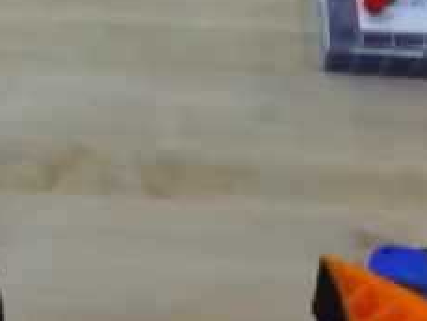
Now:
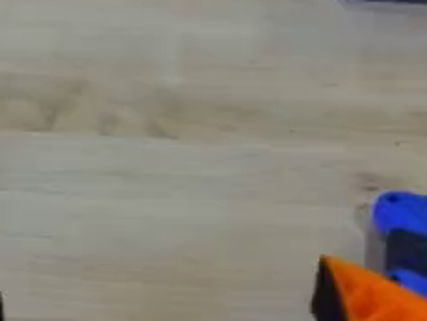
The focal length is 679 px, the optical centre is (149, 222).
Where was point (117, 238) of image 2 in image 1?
[116, 293]
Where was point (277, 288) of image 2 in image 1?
out of view
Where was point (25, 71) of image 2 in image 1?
[28, 136]
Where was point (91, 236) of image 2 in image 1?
[91, 291]
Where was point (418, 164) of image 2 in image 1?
[411, 223]
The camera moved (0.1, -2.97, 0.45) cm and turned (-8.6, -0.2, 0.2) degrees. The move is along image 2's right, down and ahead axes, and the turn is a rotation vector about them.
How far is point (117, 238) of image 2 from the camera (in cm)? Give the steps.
Match in image 1: (116, 293)
Lens distortion: small
Corrected for the turn = (116, 293) rotated by (8.6, 0.2, -0.2) degrees = (119, 191)
Disparity in y = 191 - 238 = -47 px
Pixels from centre = 191 - 222 = -31 px
Depth = (focal length * move down - pixels from centre * move ahead) / disparity = (679 * (-2.97) - (-31) * 0.45) / (-47) = (-2016.63 - (-13.95)) / (-47) = -2002.68 / (-47) = 42.6 cm
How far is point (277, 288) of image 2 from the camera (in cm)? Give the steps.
Match in image 1: out of view, so can't triangulate
Depth by eye ≈ 41.1 cm
